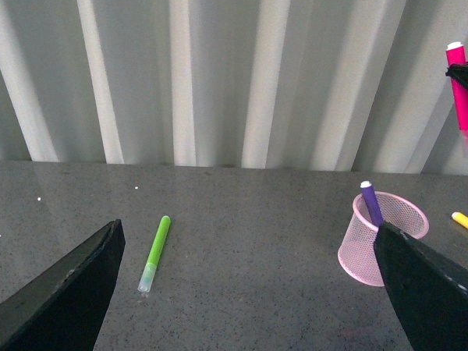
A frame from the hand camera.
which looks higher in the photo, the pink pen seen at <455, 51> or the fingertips the pink pen seen at <455, 51>
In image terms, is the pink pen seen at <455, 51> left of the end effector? no
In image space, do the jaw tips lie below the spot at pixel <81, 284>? no
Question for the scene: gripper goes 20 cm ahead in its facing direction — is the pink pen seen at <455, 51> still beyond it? yes
